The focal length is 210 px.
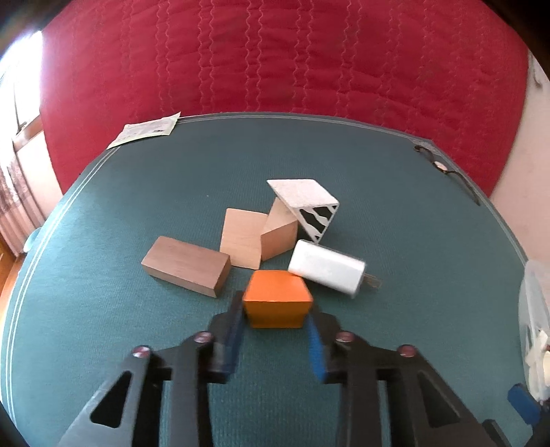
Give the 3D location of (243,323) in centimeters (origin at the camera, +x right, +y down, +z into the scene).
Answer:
(-1.6, 4.0, 9.8)

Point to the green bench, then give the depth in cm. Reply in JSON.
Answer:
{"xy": [103, 309], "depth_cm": 11.3}

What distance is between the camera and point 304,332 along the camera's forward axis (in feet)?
0.395

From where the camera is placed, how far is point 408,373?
0.053m

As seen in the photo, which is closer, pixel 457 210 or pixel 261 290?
pixel 261 290

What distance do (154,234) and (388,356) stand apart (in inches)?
7.25

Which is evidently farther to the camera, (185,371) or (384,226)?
(384,226)

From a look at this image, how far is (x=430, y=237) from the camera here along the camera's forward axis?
181 millimetres

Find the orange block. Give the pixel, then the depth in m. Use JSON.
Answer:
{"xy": [277, 297], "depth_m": 0.100}

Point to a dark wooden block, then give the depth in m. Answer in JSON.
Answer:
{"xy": [187, 270], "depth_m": 0.126}

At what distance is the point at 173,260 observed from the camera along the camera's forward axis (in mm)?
131

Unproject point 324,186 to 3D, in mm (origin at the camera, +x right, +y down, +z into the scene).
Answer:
(50, -59, 217)

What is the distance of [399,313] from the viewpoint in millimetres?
129

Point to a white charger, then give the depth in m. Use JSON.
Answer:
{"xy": [327, 268], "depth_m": 0.118}

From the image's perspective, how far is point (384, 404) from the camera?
89 mm

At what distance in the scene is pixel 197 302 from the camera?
128mm

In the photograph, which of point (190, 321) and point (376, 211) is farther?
point (376, 211)

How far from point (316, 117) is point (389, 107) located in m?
0.196

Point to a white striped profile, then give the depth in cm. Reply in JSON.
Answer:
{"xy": [306, 206], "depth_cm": 12.2}

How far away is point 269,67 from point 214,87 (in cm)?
12.0

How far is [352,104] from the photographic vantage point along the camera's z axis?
385mm

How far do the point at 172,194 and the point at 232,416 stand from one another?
0.657ft
